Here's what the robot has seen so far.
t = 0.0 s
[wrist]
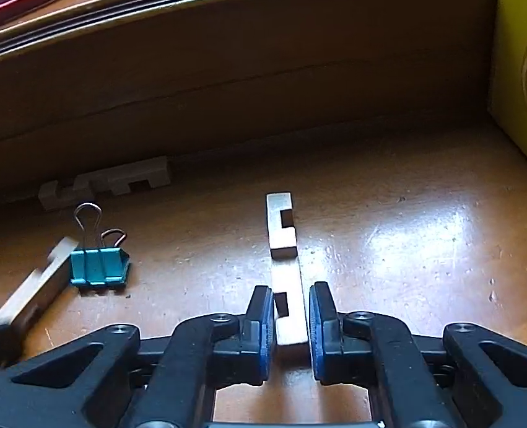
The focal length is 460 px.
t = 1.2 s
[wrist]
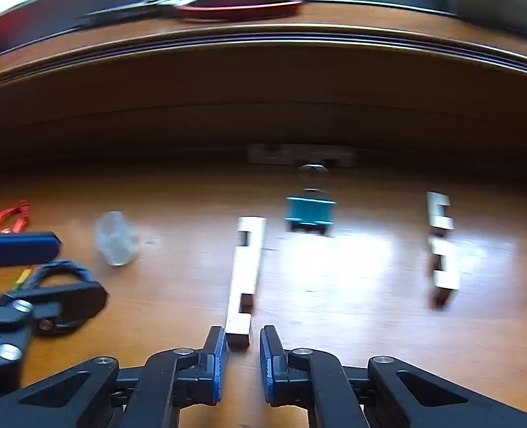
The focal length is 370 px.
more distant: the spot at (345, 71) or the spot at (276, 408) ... the spot at (345, 71)
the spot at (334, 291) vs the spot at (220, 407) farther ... the spot at (334, 291)
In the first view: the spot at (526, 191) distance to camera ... 19.4 cm
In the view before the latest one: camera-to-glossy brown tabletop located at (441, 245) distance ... 18.2 cm
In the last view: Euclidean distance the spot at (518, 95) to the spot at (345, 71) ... 13.0 cm
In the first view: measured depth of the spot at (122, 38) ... 19.8 cm
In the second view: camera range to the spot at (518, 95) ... 20.7 cm
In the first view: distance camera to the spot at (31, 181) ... 24.3 cm
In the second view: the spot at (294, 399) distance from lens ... 9.0 cm
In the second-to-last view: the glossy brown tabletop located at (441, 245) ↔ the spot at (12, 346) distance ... 17.7 cm
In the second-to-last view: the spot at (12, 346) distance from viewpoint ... 15.5 cm
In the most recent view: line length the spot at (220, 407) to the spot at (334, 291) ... 8.2 cm
